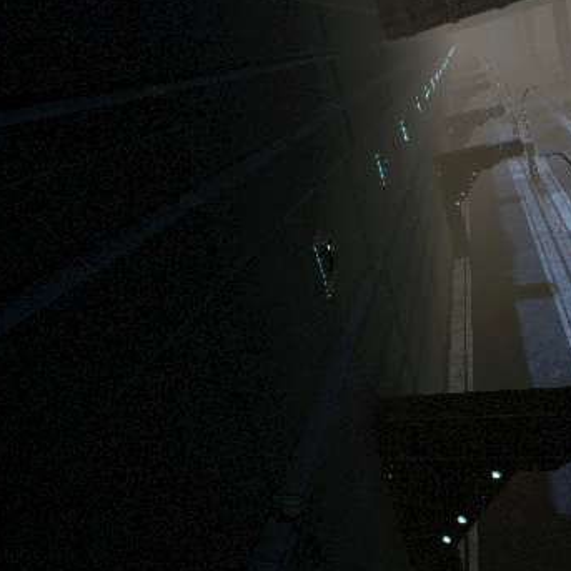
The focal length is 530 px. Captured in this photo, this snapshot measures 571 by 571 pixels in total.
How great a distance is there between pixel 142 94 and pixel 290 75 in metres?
3.58

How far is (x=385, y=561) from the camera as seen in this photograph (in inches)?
302

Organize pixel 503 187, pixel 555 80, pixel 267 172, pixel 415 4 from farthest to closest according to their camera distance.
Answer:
pixel 555 80 > pixel 503 187 > pixel 415 4 > pixel 267 172

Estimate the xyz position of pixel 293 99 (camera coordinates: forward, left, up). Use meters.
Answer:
(6.87, -0.12, 2.50)

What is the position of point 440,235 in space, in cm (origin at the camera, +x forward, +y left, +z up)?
(2078, -603, 202)

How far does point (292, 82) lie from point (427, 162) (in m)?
15.0

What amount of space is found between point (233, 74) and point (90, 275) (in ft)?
10.5

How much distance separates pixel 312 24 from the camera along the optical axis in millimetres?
8244

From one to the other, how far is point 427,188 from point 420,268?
5484 millimetres

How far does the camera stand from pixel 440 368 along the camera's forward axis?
1661 cm

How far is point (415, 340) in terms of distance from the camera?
12.3 metres

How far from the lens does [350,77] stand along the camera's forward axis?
10.3 m

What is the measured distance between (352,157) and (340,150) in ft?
5.48

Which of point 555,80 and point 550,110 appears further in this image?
point 555,80

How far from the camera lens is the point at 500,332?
725 inches

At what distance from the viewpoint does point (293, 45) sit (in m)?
7.20

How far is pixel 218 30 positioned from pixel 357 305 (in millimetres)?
5356

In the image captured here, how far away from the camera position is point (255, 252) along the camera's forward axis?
5370 mm

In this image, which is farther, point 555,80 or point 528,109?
point 555,80

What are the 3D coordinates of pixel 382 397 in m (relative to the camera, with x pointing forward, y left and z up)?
(8.34, -1.46, -1.65)

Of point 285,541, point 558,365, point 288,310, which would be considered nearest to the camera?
point 285,541

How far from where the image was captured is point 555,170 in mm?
33399

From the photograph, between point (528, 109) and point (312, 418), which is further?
point (528, 109)
